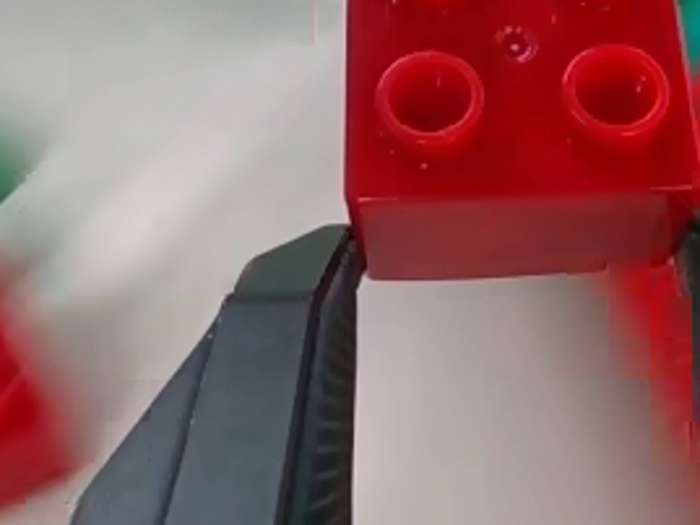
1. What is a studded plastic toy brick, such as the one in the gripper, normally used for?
It is normally joined with other bricks to build toy structures.
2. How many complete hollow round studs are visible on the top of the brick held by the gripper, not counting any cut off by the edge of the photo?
Two complete studs are visible on top of the brick.
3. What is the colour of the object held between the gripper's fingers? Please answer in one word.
Red
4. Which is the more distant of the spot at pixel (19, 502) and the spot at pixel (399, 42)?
the spot at pixel (19, 502)
